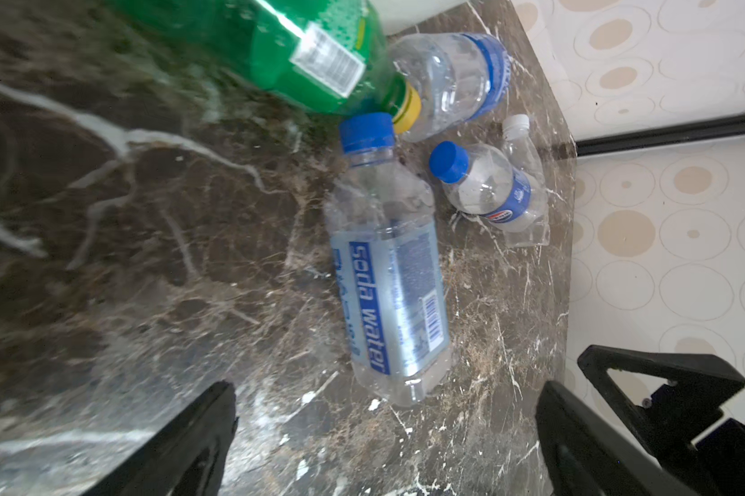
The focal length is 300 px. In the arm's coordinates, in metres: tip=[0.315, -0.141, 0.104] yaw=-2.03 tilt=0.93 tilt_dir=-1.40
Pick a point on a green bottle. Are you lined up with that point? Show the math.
Green bottle: at (281, 17)
Spot straight below the gripper: (247, 334)
Error right in the picture ≈ -0.013 m (measured in the arm's xy plane; from this camera angle, the point appears right of the landing spot)
Error up in the picture ≈ 0.125 m
Picture right, in the arm's axes = (cos(yaw), sin(yaw)) = (cos(-2.03), sin(-2.03)) = (-0.443, -0.896)
Picture up, in the arm's axes = (-sin(yaw), cos(yaw)) = (0.896, -0.443)
Move = error right · picture right + error up · picture up = -0.013 · (-0.443, -0.896) + 0.125 · (0.896, -0.443) = (0.118, -0.044) m
Target = tip + move = (0.315, -0.141) + (0.118, -0.044) = (0.433, -0.185) m
Distance to move = √(0.118² + (-0.044)²) = 0.126 m
Lined up (within 0.02 m)? 0.126 ≥ 0.02, so no
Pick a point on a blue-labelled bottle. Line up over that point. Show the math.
Blue-labelled bottle: at (380, 225)
Spot straight below the gripper: (247, 334)
Error right in the picture ≈ 0.049 m
Error up in the picture ≈ 0.053 m
Picture right, in the arm's axes = (cos(yaw), sin(yaw)) = (cos(-2.03), sin(-2.03)) = (-0.443, -0.896)
Picture up, in the arm's axes = (-sin(yaw), cos(yaw)) = (0.896, -0.443)
Move = error right · picture right + error up · picture up = 0.049 · (-0.443, -0.896) + 0.053 · (0.896, -0.443) = (0.026, -0.067) m
Target = tip + move = (0.315, -0.141) + (0.026, -0.067) = (0.341, -0.208) m
Distance to move = √(0.026² + (-0.067)²) = 0.072 m
Lined up before the move (within 0.02 m)? 0.072 ≥ 0.02, so no
